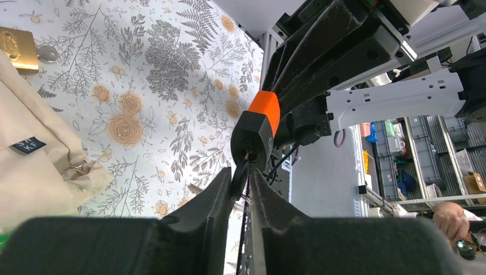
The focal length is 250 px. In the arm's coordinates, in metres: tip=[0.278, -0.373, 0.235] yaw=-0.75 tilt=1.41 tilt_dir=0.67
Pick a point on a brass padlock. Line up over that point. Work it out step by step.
Brass padlock: pixel (17, 44)
Going straight down, the gripper lands at: (240, 171)
Offset right in the image ≈ -0.144 m
Offset up in the image ≈ 0.157 m
Image right, in the arm's axes = (cos(yaw), sin(yaw)) = (cos(-0.75), sin(-0.75)) = (0.732, -0.682)
Image up, in the arm's axes = (-sin(yaw), cos(yaw)) = (0.682, 0.732)
Move = offset right × image right + offset up × image up = -0.144 × (0.732, -0.682) + 0.157 × (0.682, 0.732) = (0.002, 0.213) m
New position = tip + move = (0.278, -0.373) + (0.002, 0.213) = (0.280, -0.160) m
Distance to move = √(0.002² + 0.213²) = 0.213 m
Lined up before moving (within 0.02 m)? 0.213 ≥ 0.02, so no
